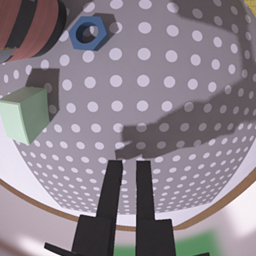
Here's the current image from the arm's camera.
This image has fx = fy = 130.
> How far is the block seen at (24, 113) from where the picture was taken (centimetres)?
7.4 cm
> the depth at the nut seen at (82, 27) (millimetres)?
68 mm
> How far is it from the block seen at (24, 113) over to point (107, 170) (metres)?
0.089 m
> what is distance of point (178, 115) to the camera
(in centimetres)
11.2 cm
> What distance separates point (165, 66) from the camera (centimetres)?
9.0 cm
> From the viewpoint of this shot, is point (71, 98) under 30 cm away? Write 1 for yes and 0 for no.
1
